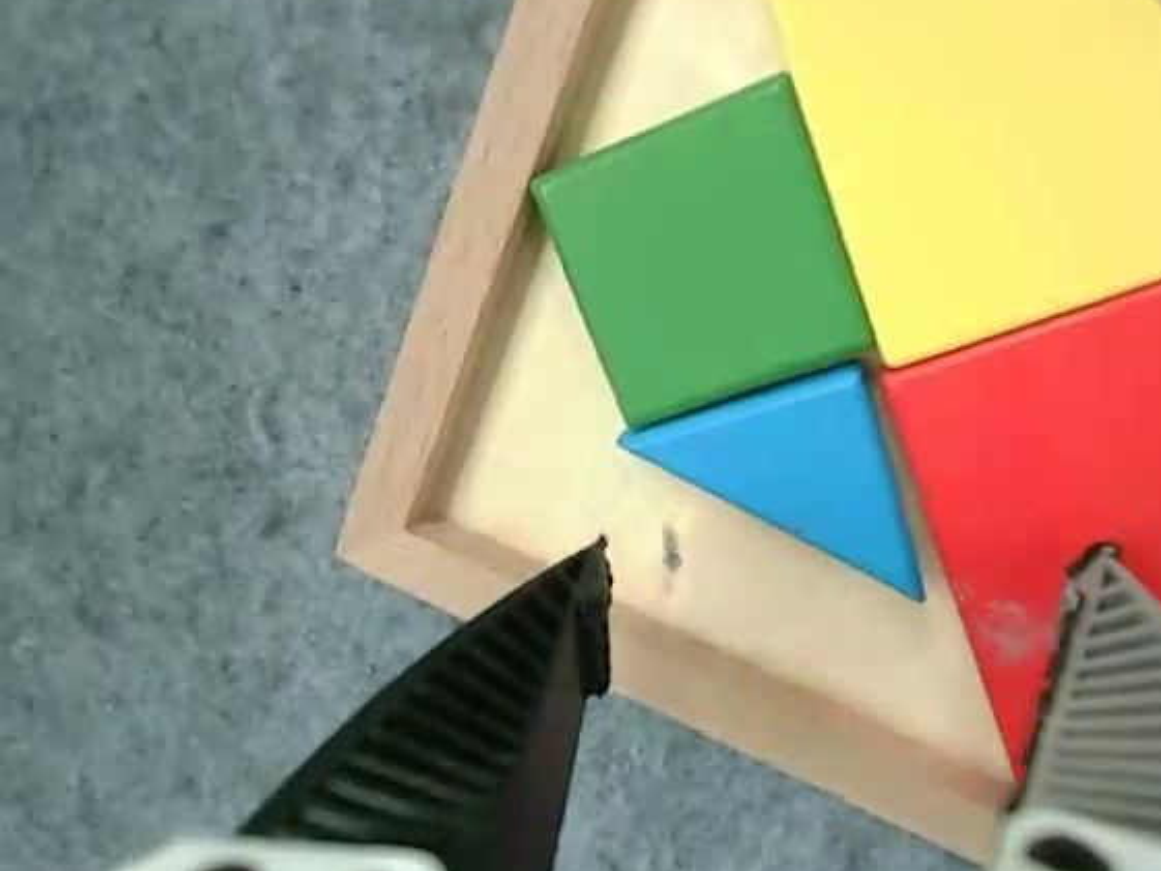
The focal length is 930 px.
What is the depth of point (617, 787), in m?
0.160
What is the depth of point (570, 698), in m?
0.113
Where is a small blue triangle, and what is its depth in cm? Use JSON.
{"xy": [799, 470], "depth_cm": 12.6}
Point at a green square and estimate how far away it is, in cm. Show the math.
Location: (704, 249)
Opposite edges: (658, 127), (746, 390)
Span in pixels = sqrt((746 - 658)^2 + (390 - 127)^2) = 277 px
True span: about 3.5 cm
Distance from the camera = focal length * true span / span in pixels = 930 * 3.5 / 277 = 11.8 cm
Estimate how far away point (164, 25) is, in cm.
13.4
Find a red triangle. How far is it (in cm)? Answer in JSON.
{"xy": [1130, 414], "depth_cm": 11.7}
